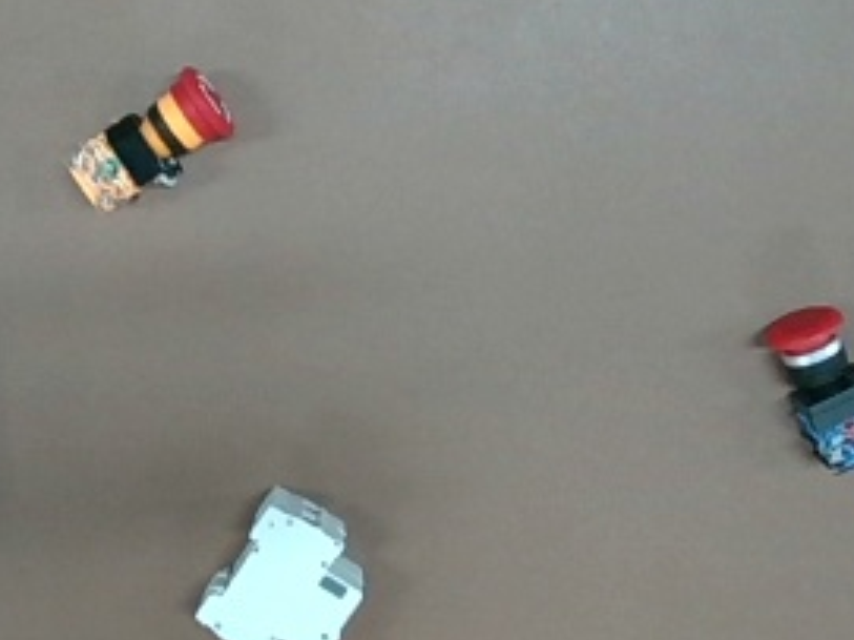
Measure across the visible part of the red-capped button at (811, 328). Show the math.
Physical span ≈ 3.8 cm
Edges: (765, 344), (843, 318)
Span in the image = √((843 − 765)² + (344 − 318)²) = 82 px
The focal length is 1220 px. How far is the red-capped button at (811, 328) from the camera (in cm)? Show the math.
Depth = focal length × physical span / span in the image = 1220 × 3.8 / 82 = 56.5 cm
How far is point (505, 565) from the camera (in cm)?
65.1
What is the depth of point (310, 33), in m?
0.597
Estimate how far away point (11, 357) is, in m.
0.632
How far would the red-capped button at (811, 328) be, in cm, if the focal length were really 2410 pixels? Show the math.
Depth = focal length × physical span / span in the image = 2410 × 3.8 / 82 = 111.7 cm
